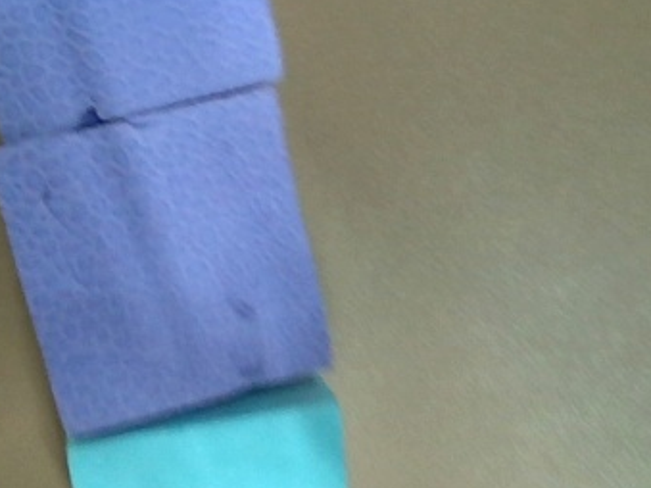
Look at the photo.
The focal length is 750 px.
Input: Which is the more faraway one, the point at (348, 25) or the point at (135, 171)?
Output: The point at (348, 25).
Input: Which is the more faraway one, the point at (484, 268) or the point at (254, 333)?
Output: The point at (484, 268).
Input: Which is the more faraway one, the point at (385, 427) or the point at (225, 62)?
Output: The point at (385, 427).
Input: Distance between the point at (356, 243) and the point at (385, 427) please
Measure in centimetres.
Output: Around 5.9 cm.
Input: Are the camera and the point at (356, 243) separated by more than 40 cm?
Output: no
